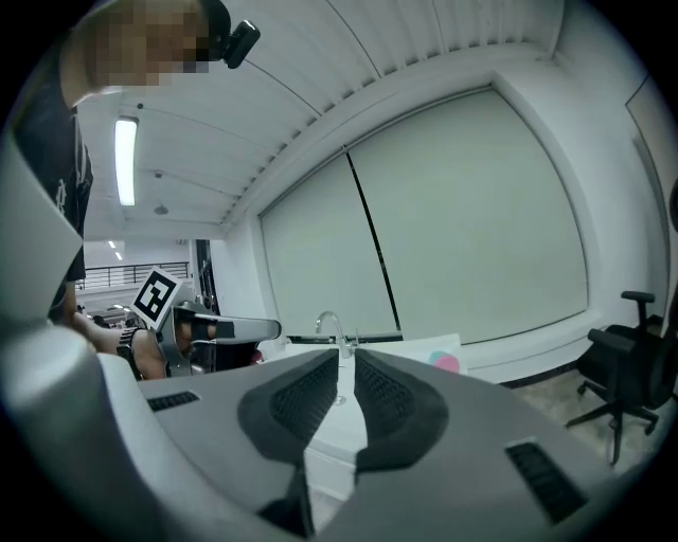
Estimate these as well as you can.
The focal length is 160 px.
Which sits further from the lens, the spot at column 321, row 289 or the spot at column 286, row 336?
The spot at column 286, row 336 is the more distant one.
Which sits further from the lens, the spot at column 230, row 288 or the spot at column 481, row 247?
The spot at column 230, row 288 is the more distant one.
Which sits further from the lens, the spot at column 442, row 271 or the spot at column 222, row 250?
The spot at column 222, row 250 is the more distant one.
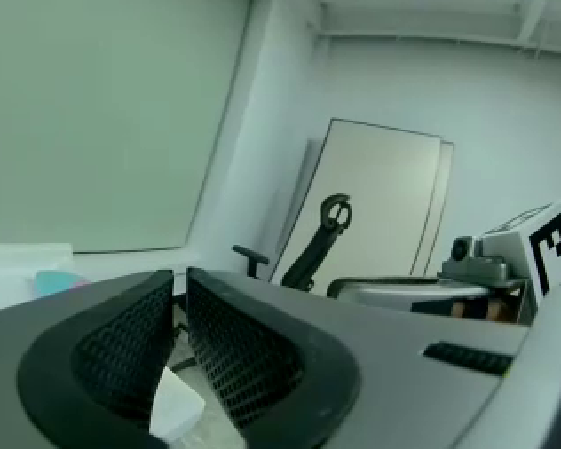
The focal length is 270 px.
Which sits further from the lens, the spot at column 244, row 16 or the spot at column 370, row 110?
The spot at column 370, row 110 is the more distant one.
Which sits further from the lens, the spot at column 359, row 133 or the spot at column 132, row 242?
The spot at column 359, row 133 is the more distant one.
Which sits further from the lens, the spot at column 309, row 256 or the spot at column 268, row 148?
The spot at column 268, row 148 is the more distant one.
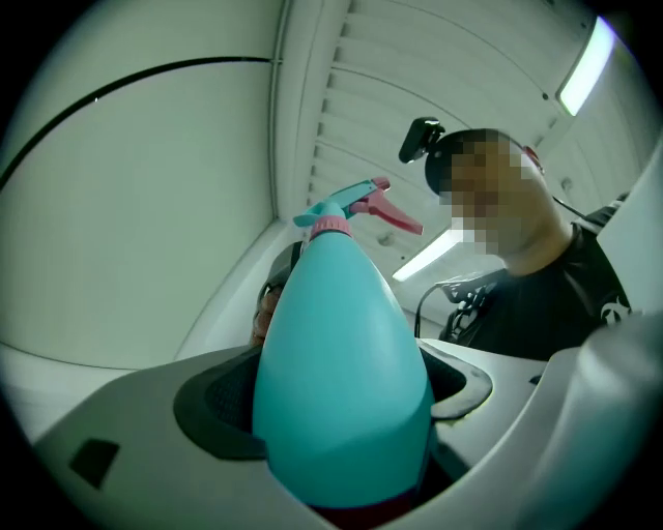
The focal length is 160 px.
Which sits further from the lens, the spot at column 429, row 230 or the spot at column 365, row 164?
The spot at column 429, row 230 is the more distant one.
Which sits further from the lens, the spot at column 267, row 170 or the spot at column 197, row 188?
The spot at column 267, row 170 is the more distant one.
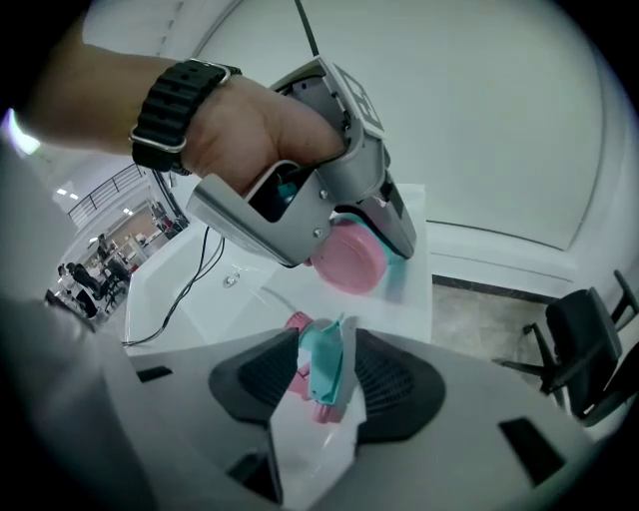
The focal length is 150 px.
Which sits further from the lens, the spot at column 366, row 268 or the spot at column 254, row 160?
The spot at column 366, row 268 is the more distant one.
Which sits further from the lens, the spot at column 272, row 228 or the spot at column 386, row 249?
The spot at column 386, row 249 is the more distant one.
